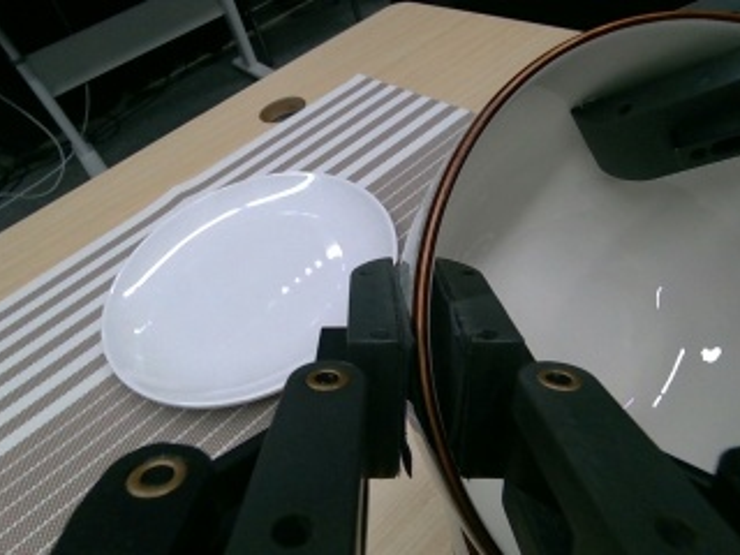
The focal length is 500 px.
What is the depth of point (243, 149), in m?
0.475
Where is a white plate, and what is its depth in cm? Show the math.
Location: (232, 283)
Edge pixels: (137, 390), (346, 181)
Span in the image = sqrt((346 - 137)^2 + (390 - 181)^2) = 296 px
Real span ≈ 20.0 cm
Depth = focal length * real span / span in the image = 500 * 20.0 / 296 = 33.8 cm
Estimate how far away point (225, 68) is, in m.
2.241
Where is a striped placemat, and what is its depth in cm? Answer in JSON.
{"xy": [40, 417], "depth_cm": 31.0}
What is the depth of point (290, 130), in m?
0.478
